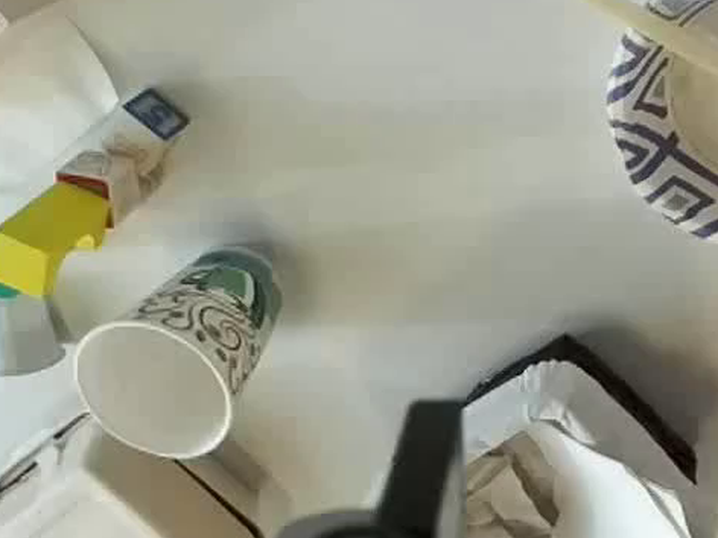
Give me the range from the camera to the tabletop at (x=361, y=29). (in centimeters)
60.0
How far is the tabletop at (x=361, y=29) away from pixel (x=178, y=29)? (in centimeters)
10.4
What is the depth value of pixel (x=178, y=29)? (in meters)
0.637
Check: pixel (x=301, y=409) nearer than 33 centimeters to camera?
no
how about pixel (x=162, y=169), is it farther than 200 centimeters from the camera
no
